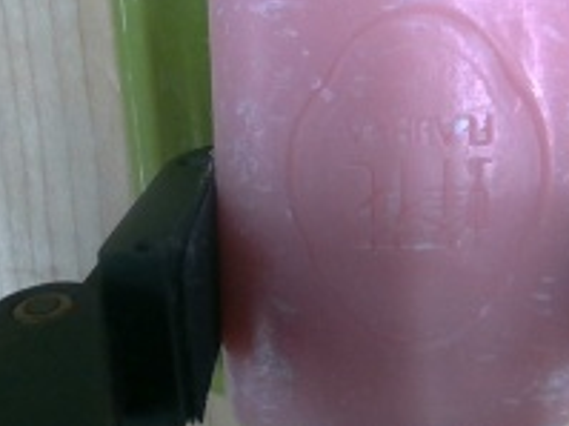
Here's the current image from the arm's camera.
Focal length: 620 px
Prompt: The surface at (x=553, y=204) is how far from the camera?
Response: Somewhere near 6.7 cm.

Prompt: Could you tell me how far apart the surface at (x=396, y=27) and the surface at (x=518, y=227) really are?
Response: Straight line: 2.6 cm.

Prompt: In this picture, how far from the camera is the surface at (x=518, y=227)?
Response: Roughly 6.8 cm from the viewpoint.

